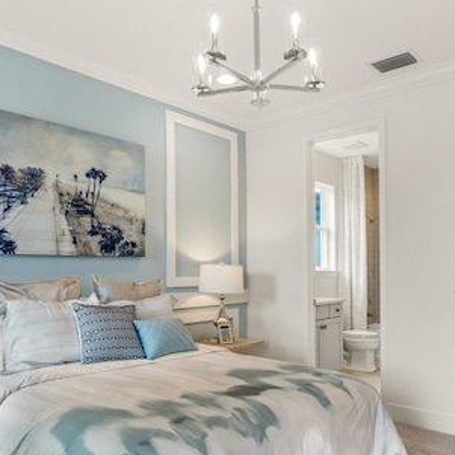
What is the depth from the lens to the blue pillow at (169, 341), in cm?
270.5
